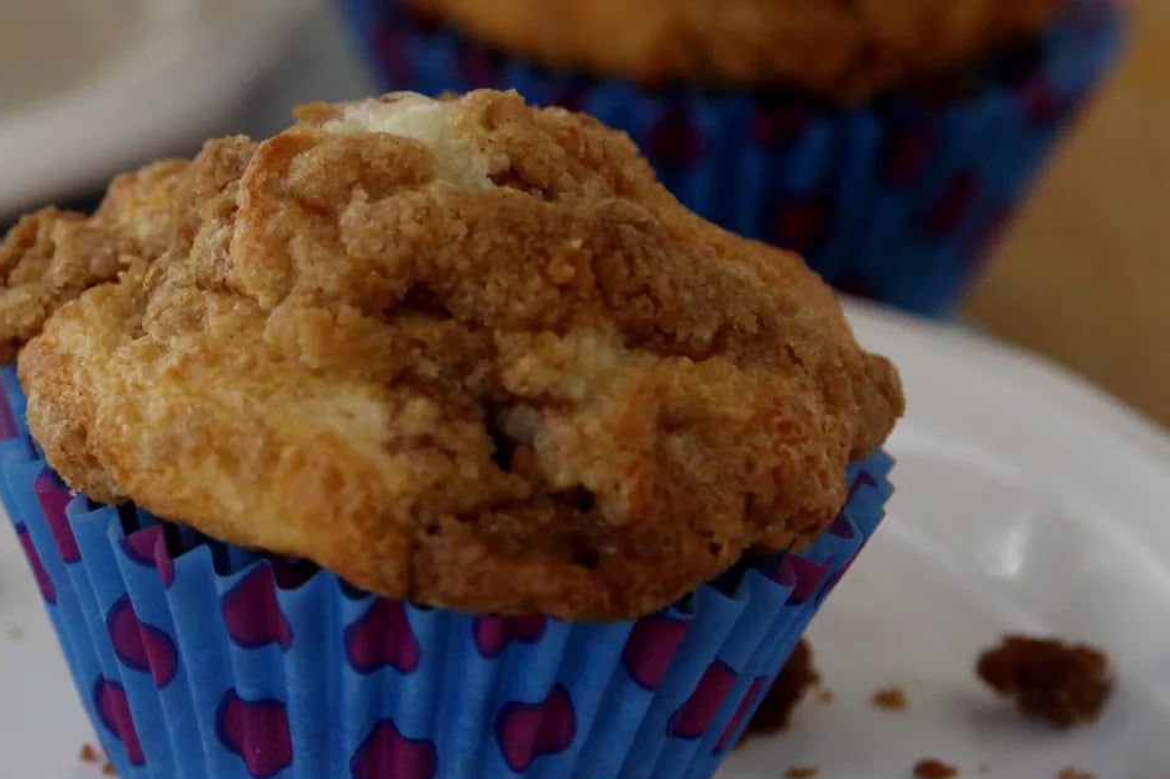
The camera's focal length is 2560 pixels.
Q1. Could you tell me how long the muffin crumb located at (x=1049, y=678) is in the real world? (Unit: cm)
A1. 1.2 centimeters

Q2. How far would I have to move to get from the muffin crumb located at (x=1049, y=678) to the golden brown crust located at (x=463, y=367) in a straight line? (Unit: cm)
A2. 6.7 centimeters

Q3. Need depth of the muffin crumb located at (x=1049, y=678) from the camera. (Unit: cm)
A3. 21.9 centimeters

